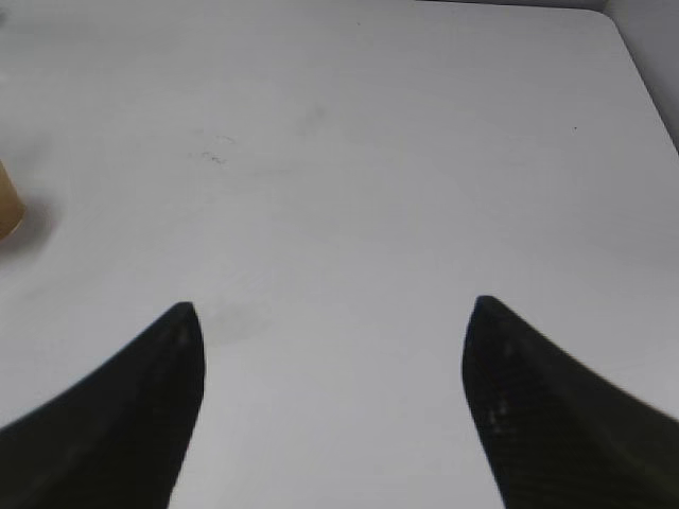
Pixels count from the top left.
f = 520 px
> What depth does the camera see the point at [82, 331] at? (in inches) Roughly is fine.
~14 in
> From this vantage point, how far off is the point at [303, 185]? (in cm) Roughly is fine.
~43 cm
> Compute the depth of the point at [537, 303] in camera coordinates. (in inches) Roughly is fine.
~14 in
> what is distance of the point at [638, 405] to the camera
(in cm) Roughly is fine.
~8 cm
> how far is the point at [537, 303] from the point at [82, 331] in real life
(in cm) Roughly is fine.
~31 cm
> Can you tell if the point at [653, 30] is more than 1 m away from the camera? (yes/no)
no
